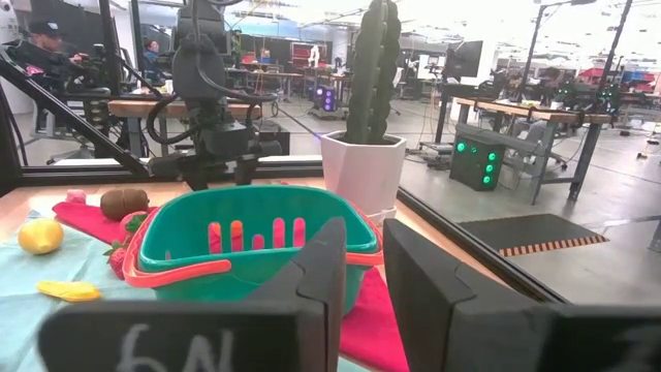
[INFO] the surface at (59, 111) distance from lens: 0.60 meters
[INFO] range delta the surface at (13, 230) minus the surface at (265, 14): -4.05 meters
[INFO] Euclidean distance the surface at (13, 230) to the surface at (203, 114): 0.33 meters
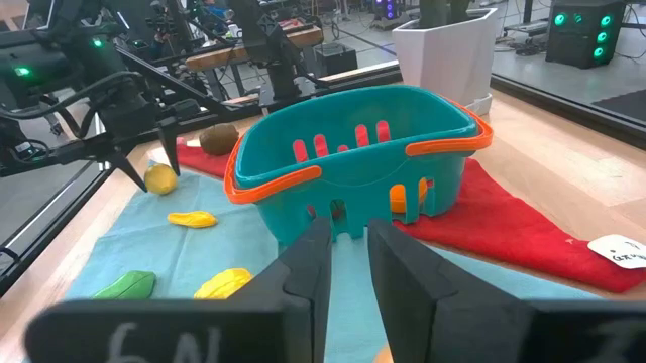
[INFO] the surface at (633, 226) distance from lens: 0.26 meters
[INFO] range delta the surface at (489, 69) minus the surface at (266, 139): 0.08 meters
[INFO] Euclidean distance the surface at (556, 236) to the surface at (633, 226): 0.06 meters
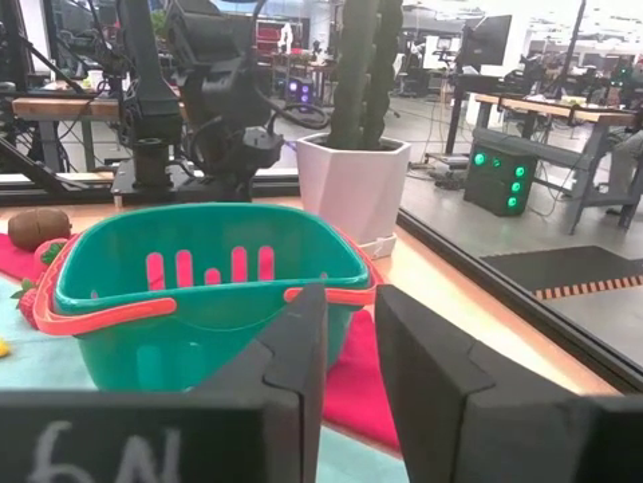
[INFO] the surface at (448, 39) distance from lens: 3.98 meters
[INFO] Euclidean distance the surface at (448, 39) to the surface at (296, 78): 1.52 meters
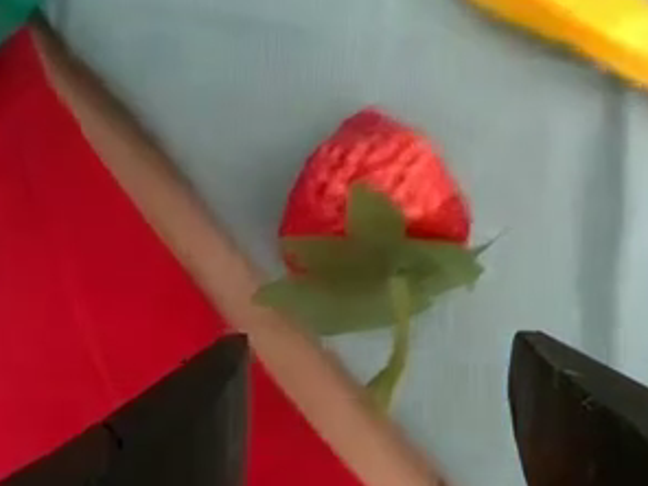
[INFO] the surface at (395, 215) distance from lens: 0.11 meters
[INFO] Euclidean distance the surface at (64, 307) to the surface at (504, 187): 0.09 meters
